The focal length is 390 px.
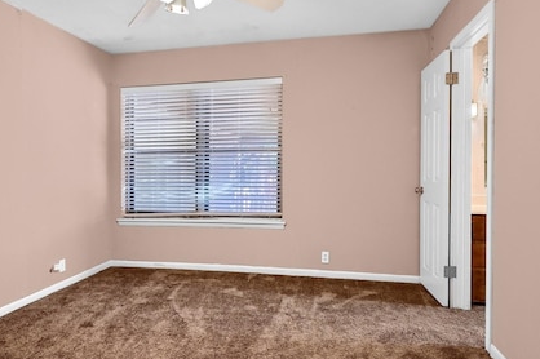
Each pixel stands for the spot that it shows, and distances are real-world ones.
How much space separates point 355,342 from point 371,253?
150 cm

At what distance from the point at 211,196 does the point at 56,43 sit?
2.14 meters

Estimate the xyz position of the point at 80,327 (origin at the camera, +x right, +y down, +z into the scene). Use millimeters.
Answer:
(-1372, 1067, 2734)

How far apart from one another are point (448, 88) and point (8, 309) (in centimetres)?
392

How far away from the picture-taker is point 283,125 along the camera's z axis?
408 centimetres

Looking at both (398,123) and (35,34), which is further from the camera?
(398,123)

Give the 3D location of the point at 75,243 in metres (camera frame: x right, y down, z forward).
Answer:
(-1.97, 0.64, 3.81)

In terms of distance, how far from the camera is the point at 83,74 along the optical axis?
3.93 metres

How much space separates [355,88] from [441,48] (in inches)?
32.9

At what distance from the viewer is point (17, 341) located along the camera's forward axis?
97.8 inches

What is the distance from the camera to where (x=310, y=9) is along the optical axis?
3.26 metres

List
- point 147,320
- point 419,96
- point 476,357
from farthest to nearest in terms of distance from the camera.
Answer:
point 419,96
point 147,320
point 476,357

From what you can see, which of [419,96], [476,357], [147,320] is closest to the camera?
[476,357]

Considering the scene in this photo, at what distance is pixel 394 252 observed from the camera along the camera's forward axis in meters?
3.93

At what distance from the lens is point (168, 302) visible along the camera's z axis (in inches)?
129

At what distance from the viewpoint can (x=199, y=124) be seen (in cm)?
431

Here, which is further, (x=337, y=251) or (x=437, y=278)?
(x=337, y=251)

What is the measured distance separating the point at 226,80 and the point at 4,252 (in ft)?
8.61

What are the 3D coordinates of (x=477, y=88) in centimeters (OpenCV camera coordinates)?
(214, -95, 414)

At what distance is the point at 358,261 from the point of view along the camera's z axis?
399 cm

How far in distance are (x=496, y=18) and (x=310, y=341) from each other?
2254 millimetres

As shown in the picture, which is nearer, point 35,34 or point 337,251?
point 35,34

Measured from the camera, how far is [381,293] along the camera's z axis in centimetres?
356
